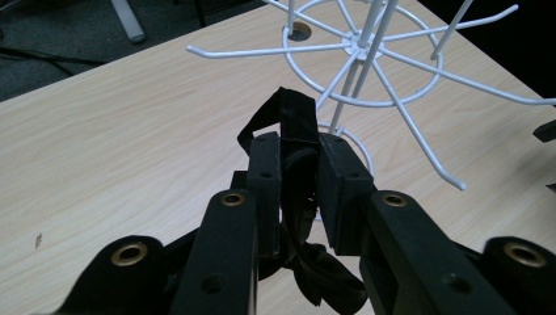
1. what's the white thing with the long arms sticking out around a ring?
It's a white wire rack with arms radiating out from a central post.
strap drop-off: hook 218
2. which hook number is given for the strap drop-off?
The strap drop-off is hook 218.
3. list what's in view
gripper, black strap, white wire rack, wooden table, cables
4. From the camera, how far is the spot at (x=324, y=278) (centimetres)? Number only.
10.5
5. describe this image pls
A black gripper holds a looped black strap over a light wood table, with a white wire rack standing just beyond it.
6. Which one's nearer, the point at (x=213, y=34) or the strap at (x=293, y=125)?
strap at (x=293, y=125)
